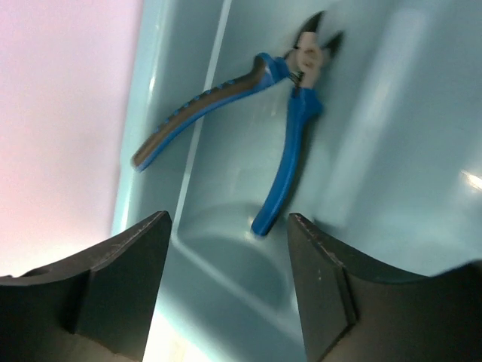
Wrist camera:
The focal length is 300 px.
Sighting down the gripper, is the blue-handled pliers near [242, 87] within 2 centimetres of that line? (Y/N)

N.

Along the tool's pointing axis, how far past the tip is the blue-handled pliers near [242, 87], in centimeters?

5.9 centimetres.

